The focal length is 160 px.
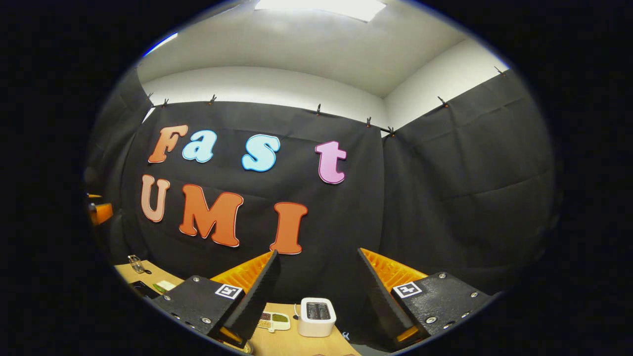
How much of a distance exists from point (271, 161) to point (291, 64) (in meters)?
2.403

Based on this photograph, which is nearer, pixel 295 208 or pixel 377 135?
pixel 295 208

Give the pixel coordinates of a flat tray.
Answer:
(273, 321)

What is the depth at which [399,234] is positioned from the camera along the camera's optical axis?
0.700m

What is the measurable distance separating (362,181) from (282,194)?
444 millimetres

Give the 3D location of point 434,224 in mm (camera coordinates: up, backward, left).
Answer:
(-216, -541, -523)

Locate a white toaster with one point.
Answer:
(316, 316)

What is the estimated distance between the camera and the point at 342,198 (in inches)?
31.58

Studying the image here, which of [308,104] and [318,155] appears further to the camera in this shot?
[308,104]

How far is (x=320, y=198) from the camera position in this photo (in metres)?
0.771

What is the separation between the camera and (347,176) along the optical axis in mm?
844

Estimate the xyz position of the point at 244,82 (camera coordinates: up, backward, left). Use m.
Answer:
(1.710, -1.780, 1.111)

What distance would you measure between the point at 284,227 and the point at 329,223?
0.217 m

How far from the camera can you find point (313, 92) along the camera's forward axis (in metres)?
2.005

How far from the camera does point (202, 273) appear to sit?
0.527m

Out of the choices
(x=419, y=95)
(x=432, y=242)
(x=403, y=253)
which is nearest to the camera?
(x=432, y=242)

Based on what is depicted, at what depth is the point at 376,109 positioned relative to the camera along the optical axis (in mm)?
2259

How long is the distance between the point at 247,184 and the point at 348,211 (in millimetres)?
521

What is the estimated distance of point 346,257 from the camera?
73.0 cm
